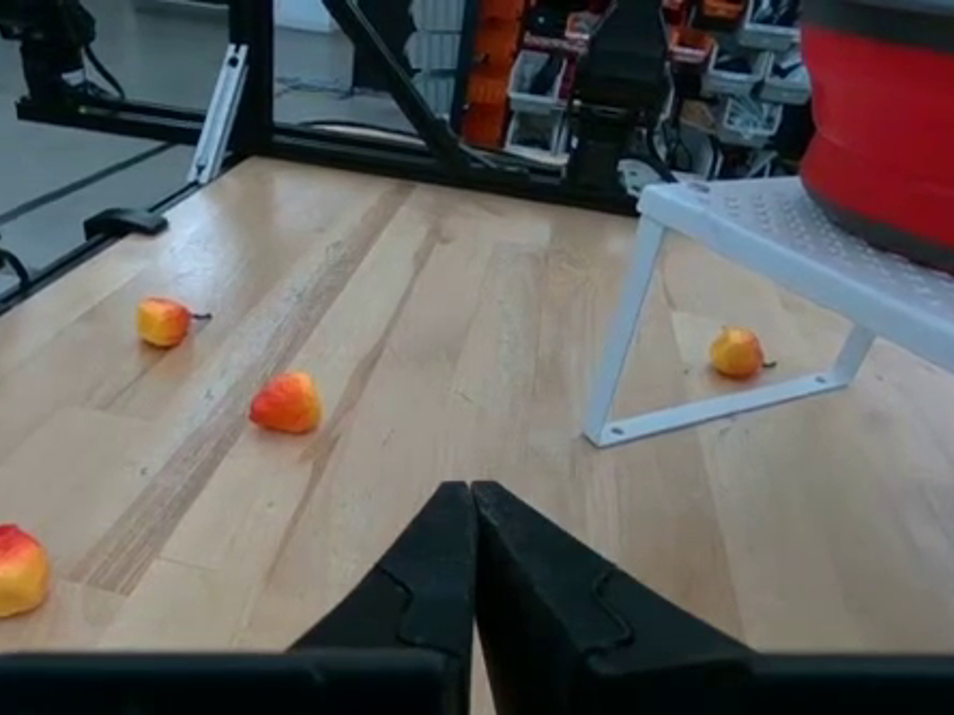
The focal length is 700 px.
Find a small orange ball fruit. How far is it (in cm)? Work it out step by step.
Location: (288, 411)
Edge pixels: (252, 402), (319, 402)
Apparent size = 319 - 252 = 67 px
Physical size: about 3.3 cm
Depth = focal length * physical size / apparent size = 700 * 3.3 / 67 = 34.5 cm
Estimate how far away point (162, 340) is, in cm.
40.6
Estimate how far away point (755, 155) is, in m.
2.196
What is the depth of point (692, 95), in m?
2.233
